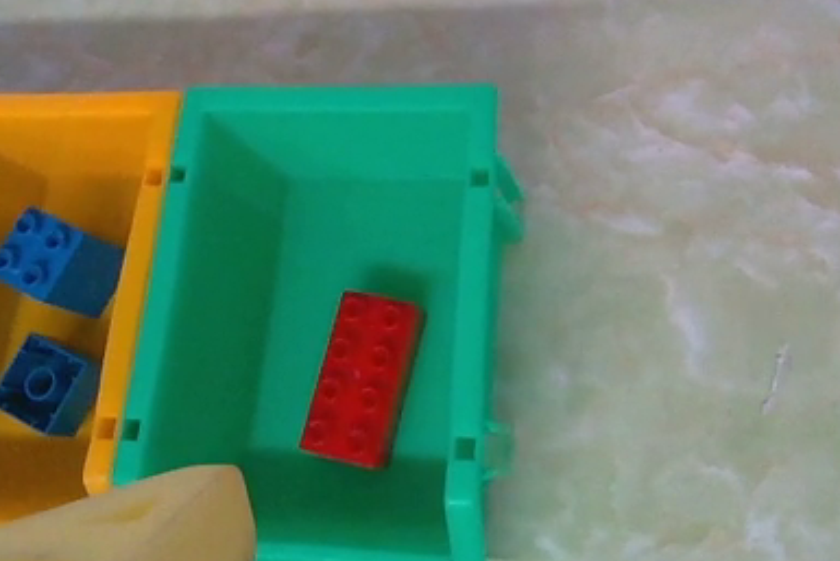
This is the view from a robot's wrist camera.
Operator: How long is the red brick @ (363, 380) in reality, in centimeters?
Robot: 6.3 cm, roughly.
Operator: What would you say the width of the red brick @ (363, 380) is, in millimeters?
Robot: Maybe 33 mm.
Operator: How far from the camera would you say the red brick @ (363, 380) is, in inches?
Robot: I'd estimate 13.0 in.
